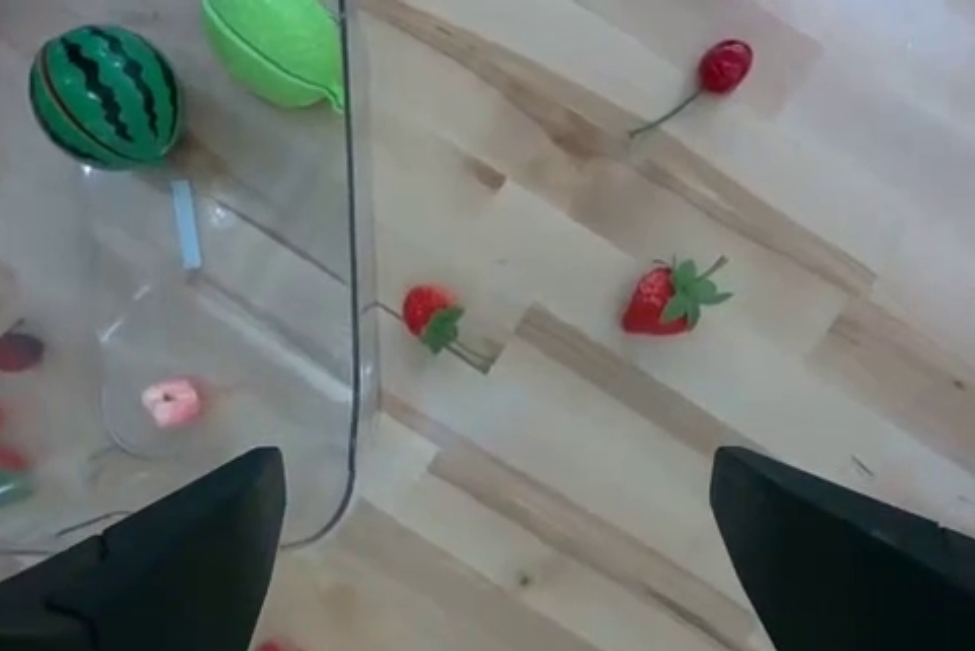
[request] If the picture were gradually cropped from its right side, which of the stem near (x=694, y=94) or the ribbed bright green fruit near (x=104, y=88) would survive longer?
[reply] The ribbed bright green fruit.
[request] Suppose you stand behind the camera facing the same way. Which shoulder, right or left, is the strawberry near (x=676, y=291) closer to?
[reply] Right.
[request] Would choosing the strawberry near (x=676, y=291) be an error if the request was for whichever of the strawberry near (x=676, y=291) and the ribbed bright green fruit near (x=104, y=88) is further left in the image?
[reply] Yes.
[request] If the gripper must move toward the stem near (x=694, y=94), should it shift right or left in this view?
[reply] Right.
